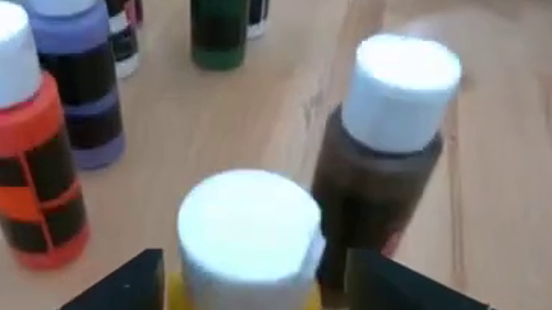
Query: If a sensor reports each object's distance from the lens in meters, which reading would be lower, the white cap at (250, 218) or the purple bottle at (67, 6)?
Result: the white cap
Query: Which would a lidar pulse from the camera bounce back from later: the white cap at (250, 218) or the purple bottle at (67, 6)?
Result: the purple bottle
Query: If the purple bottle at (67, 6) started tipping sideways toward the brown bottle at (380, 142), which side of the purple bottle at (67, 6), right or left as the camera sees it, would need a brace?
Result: right
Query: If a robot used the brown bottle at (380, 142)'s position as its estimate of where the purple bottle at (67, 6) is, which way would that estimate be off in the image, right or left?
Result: right
